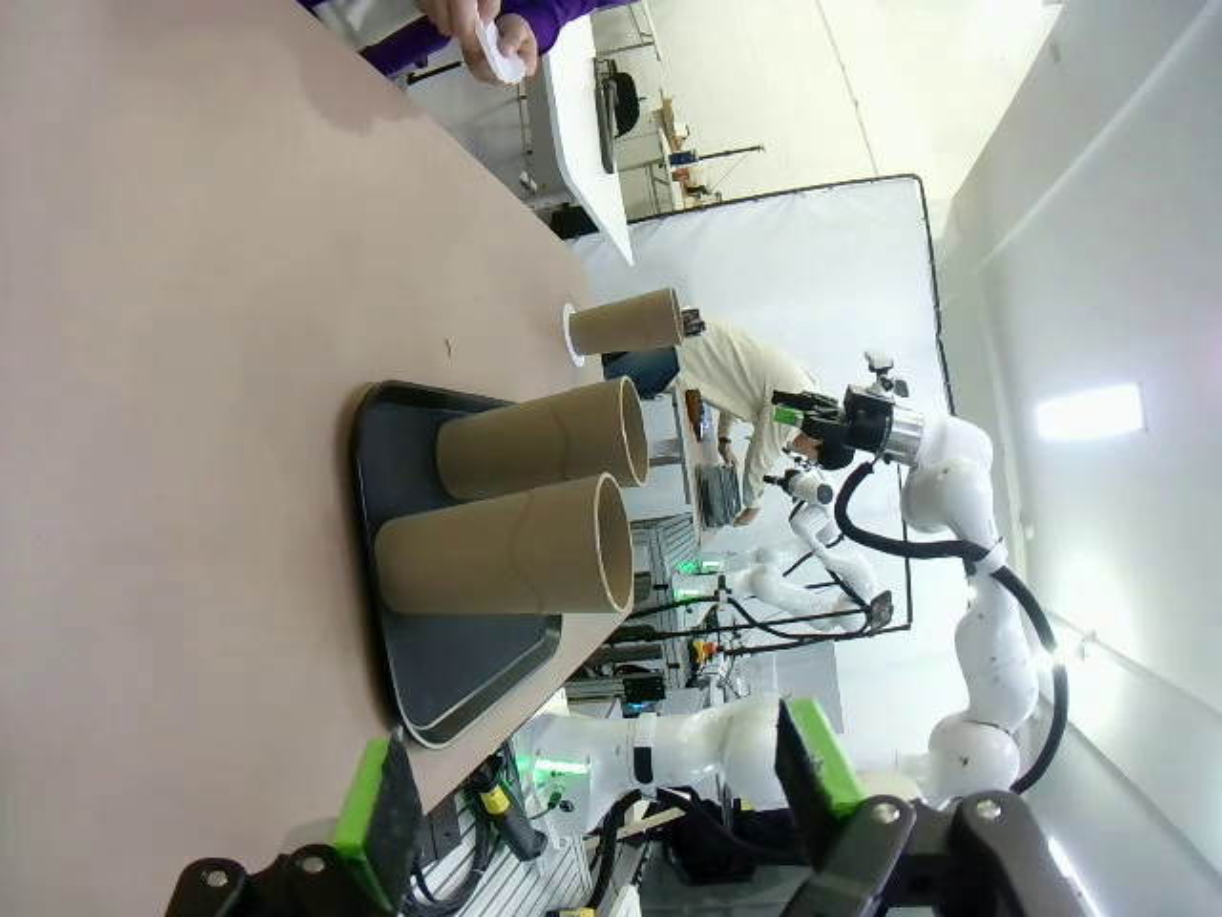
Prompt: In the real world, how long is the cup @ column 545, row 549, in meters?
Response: 0.167 meters

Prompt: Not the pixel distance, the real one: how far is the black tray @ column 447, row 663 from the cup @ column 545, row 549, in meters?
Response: 0.183 meters

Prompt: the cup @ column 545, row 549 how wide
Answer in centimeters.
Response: 7.1 centimeters

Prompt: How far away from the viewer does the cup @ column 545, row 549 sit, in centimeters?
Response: 38.4 centimeters

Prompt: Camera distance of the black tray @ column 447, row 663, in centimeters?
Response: 50.9 centimeters

